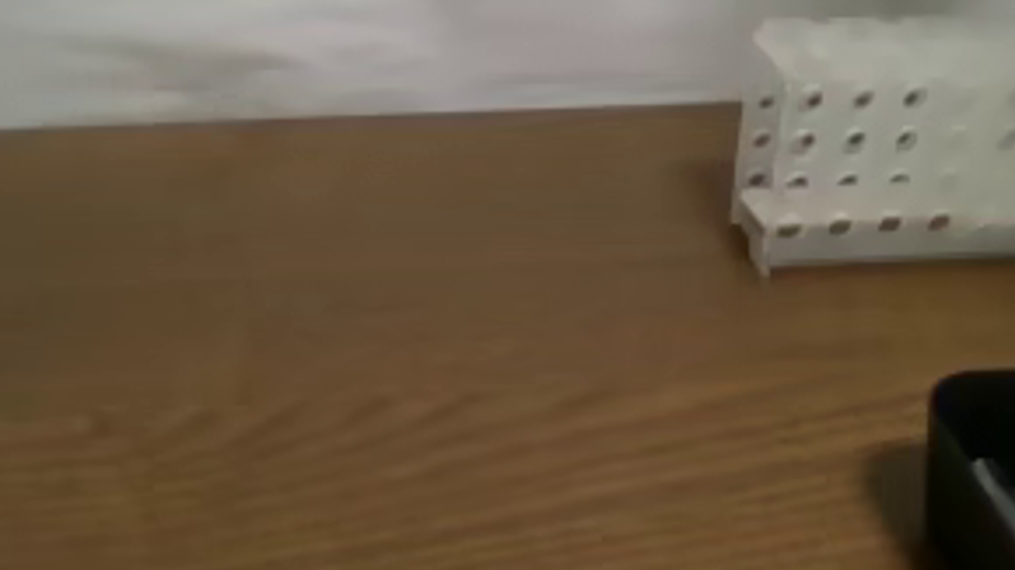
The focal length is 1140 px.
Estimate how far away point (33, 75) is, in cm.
60.7
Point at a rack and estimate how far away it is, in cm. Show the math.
Pixel: (964, 141)
Endpoints: (967, 18), (978, 252)
Size in the image = √((978 − 967)² + (252 − 18)²) = 234 px
Real size ≈ 10.1 cm
Distance from the camera = focal length × real size / size in the image = 1140 × 10.1 / 234 = 49.2 cm
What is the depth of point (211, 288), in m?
0.477
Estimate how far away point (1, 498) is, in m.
0.366
